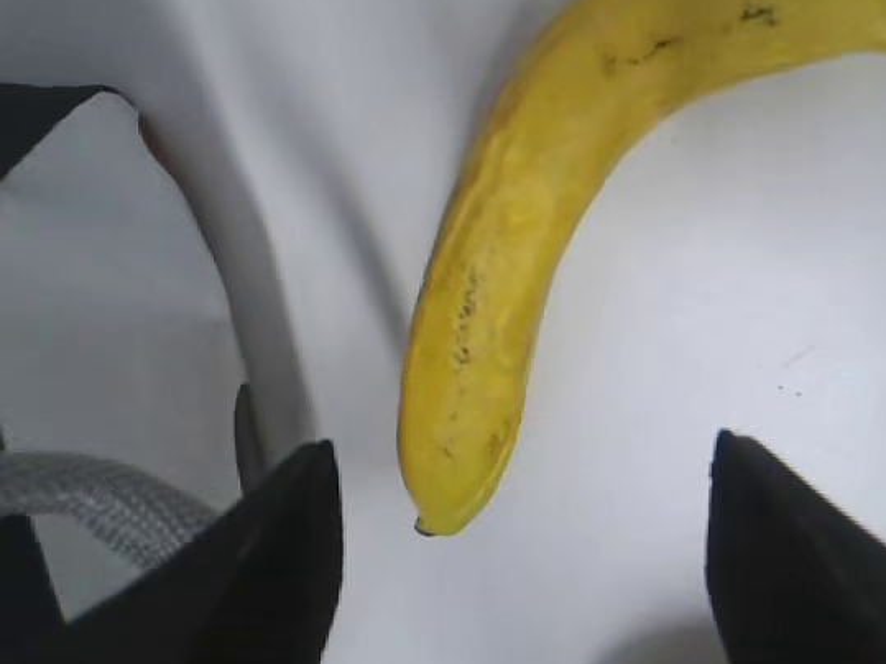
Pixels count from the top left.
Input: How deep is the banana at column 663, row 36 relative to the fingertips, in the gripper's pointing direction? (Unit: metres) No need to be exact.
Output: 0.08 metres
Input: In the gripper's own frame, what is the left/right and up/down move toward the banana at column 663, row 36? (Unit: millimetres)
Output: right: 32 millimetres; up: 58 millimetres
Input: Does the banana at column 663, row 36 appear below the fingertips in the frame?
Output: no
